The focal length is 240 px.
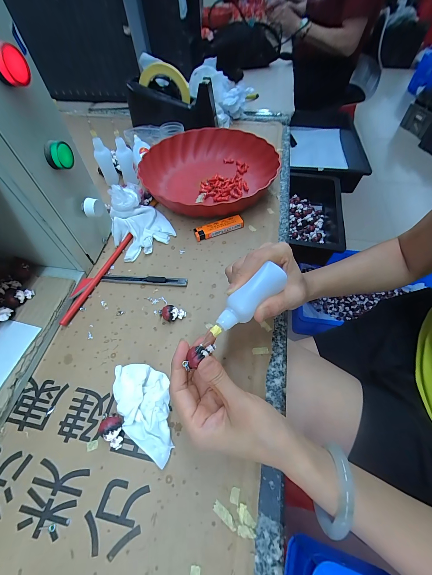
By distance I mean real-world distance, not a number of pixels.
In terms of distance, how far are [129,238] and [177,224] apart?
0.08m

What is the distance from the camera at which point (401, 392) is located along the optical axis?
0.33 meters

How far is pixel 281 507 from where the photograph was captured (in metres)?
0.21

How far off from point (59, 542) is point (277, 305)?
27.1cm

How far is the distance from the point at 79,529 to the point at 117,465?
5.0 centimetres

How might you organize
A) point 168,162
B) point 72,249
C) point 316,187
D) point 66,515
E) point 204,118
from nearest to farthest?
point 66,515, point 72,249, point 168,162, point 204,118, point 316,187

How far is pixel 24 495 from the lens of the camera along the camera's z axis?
219 millimetres

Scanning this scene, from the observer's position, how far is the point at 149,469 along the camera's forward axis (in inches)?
8.87

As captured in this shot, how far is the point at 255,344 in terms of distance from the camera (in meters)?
0.29

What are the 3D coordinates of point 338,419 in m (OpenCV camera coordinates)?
(0.156, 0.168, 0.306)

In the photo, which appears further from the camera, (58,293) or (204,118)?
(204,118)

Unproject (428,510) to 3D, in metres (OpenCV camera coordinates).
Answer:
(0.203, 0.213, 0.231)

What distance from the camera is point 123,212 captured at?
0.40 meters

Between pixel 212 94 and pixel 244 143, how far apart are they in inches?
6.54

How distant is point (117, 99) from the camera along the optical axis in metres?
0.73

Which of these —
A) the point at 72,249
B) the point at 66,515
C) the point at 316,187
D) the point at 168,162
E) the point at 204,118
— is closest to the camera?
the point at 66,515

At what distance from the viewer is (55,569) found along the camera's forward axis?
19.2 cm

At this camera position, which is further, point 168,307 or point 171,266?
point 171,266

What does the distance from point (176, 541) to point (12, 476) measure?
164 millimetres

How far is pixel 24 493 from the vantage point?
0.719ft

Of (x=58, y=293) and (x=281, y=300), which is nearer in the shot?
(x=281, y=300)

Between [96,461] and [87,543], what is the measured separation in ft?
0.18

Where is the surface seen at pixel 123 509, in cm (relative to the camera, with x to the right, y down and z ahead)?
(-8.0, 19.4, 21.1)
